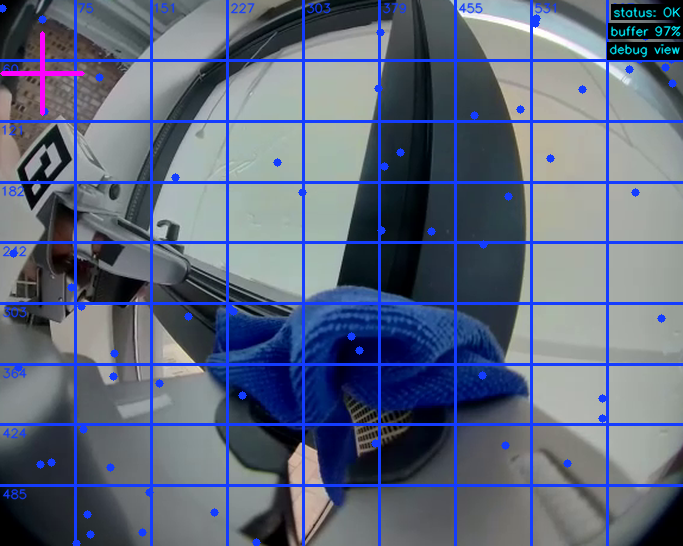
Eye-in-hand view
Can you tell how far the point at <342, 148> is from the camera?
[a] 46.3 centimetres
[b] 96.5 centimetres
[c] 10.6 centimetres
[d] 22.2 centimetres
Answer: d
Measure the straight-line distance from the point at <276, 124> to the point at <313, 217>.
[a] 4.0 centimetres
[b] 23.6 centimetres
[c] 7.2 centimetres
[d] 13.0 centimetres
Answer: b
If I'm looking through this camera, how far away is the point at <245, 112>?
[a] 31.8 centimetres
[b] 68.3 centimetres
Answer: a
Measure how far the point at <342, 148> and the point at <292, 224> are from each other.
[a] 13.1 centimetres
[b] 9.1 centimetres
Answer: a
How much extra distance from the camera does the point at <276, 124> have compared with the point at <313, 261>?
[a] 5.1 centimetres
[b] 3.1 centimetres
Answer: a
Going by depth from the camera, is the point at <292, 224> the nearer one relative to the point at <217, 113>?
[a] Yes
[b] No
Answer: a
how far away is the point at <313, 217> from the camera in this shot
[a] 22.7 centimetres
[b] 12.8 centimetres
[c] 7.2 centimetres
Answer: a
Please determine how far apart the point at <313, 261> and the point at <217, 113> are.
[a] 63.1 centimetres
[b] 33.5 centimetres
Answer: a
